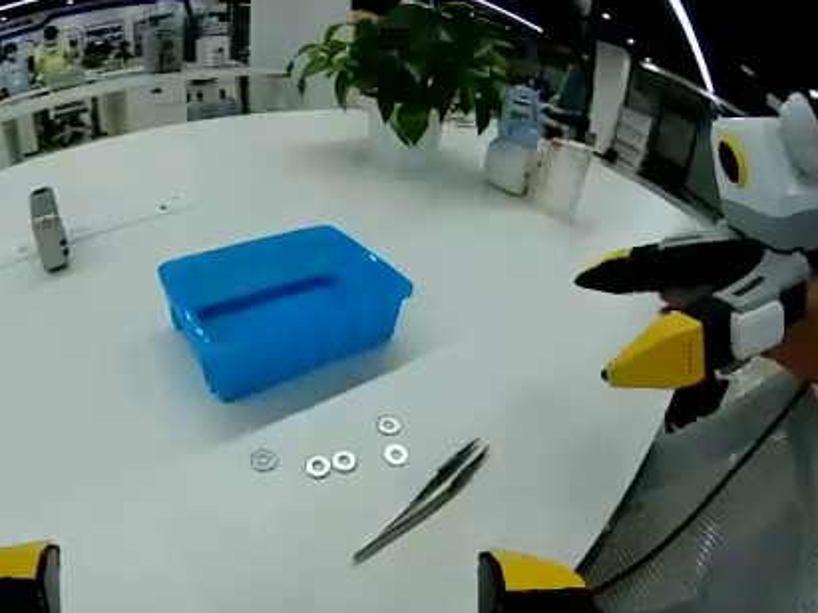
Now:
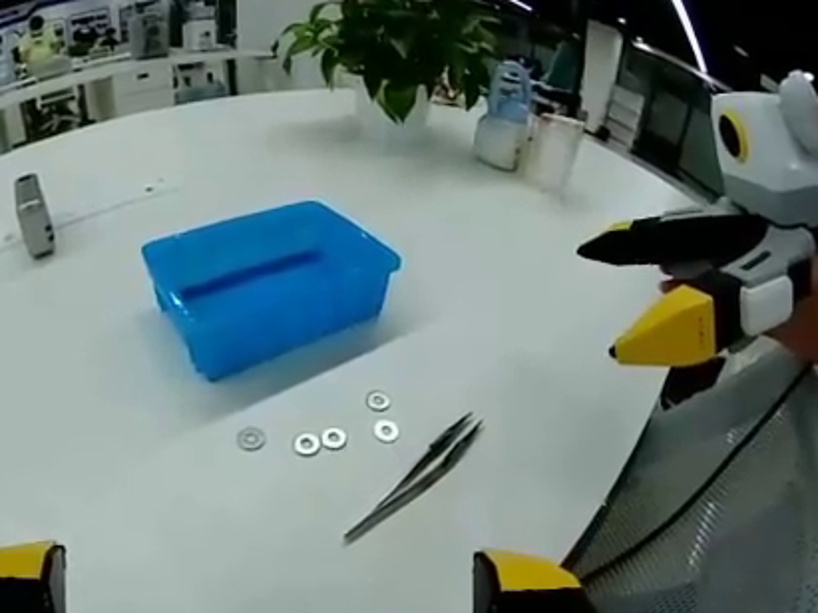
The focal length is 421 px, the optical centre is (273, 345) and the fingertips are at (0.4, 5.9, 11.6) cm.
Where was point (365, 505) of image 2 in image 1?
[374, 527]
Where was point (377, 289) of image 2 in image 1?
[389, 315]
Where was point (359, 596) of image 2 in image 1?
out of view
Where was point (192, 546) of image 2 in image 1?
[202, 561]
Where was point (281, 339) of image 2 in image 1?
[295, 361]
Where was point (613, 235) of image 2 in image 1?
[612, 264]
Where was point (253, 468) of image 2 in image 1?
[265, 488]
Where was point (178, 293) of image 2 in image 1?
[193, 313]
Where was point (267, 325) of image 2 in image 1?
[282, 347]
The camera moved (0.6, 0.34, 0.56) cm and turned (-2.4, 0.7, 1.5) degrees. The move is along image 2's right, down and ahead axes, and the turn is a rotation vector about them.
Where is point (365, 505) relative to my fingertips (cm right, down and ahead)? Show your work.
In image 1: (374, 527)
Lens distortion: too large to triangulate
Depth ~ 21.7 cm
Right of the camera ~ 5.1 cm
Down from the camera ~ 8.9 cm
Offset = (right, down, depth) - fingertips = (5.1, 8.9, 21.7) - (0.4, 5.9, 11.6) = (4.7, 3.0, 10.1) cm
If I closed now, would that point be between the fingertips? no
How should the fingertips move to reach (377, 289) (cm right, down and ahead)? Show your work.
In image 1: (389, 315)
Lens distortion: small
Without the rotation = (389, 315) rotated by (2.4, -0.7, -1.5) degrees = (383, 294)
Shift in x = 383 - 377 = 6 px, too small to triangulate
Depth ~ 30.8 cm
Right of the camera ~ 7.8 cm
Down from the camera ~ -4.2 cm
Offset = (right, down, depth) - fingertips = (7.8, -4.2, 30.8) - (0.4, 5.9, 11.6) = (7.4, -10.1, 19.2) cm
If I closed now, would that point be between the fingertips? no
